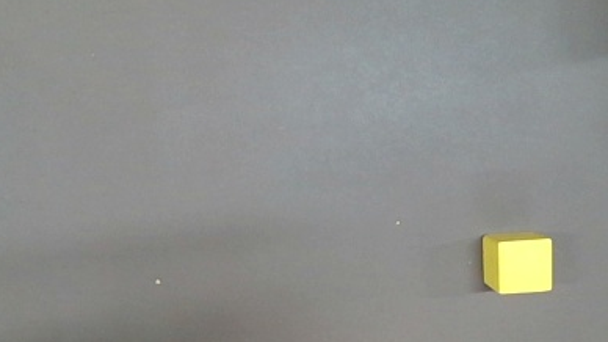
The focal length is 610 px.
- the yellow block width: 6.2 cm
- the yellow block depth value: 55.5 cm
